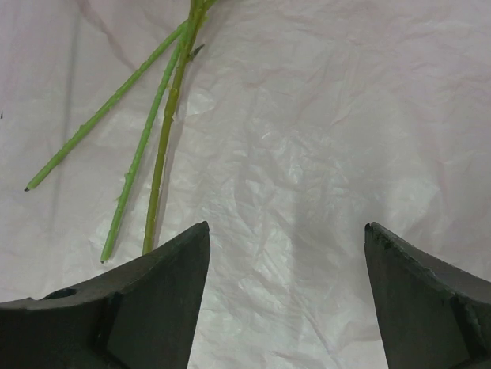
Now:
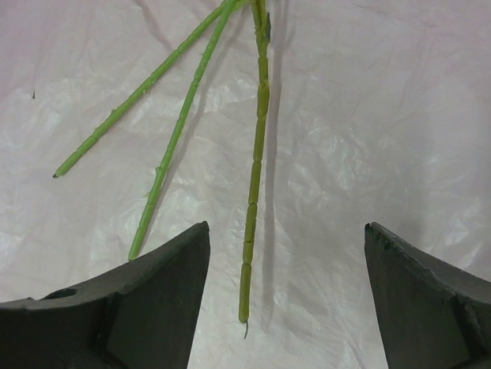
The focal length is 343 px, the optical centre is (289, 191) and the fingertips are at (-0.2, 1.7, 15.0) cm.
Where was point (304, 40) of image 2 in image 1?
[253, 58]
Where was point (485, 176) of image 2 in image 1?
[406, 162]
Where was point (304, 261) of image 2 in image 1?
[263, 249]
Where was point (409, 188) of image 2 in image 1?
[347, 177]
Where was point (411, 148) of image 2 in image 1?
[347, 144]
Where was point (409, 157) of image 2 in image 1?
[346, 152]
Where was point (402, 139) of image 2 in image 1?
[339, 137]
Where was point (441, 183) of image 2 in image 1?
[373, 171]
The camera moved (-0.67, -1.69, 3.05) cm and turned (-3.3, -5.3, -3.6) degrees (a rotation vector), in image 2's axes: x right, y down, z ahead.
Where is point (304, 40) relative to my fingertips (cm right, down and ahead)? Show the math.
In image 1: (253, 58)
Lens distortion: small, but the point shifts too little to triangulate reliably
Depth ≈ 22.2 cm
Right of the camera = (x - centre x) * depth / focal length = (304 - 289) * 22.2 / 343 = 1.0 cm
Down from the camera = (y - centre y) * depth / focal length = (40 - 191) * 22.2 / 343 = -9.8 cm
Offset = (right, down, depth) - fingertips = (1.0, -9.8, 22.2) - (-0.2, 1.7, 15.0) = (1.2, -11.5, 7.2) cm
If I closed now, would that point be between the fingertips? no
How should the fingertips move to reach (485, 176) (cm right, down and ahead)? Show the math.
In image 1: (406, 162)
Lens distortion: small
With the camera's turn undone = (406, 162) rotated by (3.3, 5.3, 3.6) degrees = (446, 149)
Shift in x = 446 - 485 = -39 px
Pixels from centre = 446 - 289 = 157 px
Depth = (focal length * move right - pixels from centre * move ahead) / shift = (343 * (-0.67) - 157 * 3.05) / (-39) = (-229.81 - 478.85) / (-39) = -708.66 / (-39) = 18.2 cm
Right of the camera = (x - centre x) * depth / focal length = (485 - 289) * 18.2 / 343 = 10.4 cm
Down from the camera = (y - centre y) * depth / focal length = (176 - 191) * 18.2 / 343 = -0.8 cm
Offset = (right, down, depth) - fingertips = (10.4, -0.8, 18.2) - (-0.2, 1.7, 15.0) = (10.6, -2.5, 3.2) cm
If I closed now, would that point be between the fingertips? no
